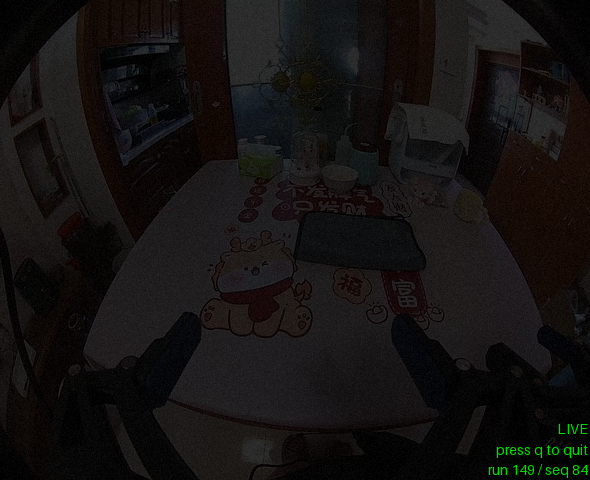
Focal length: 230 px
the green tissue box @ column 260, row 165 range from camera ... 72.1 cm
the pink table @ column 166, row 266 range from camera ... 47.9 cm
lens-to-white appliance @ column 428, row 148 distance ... 62.9 cm
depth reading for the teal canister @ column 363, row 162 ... 66.4 cm
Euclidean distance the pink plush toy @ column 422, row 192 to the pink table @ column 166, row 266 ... 75.4 cm
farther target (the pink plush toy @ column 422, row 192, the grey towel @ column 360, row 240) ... The pink plush toy
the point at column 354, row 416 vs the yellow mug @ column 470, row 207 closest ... The point at column 354, row 416
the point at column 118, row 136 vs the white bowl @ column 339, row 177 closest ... The white bowl @ column 339, row 177
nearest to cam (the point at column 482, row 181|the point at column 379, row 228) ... The point at column 379, row 228
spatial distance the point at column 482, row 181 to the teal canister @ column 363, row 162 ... 290.1 cm
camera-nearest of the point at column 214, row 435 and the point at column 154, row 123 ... The point at column 214, row 435
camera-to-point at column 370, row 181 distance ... 70.8 cm
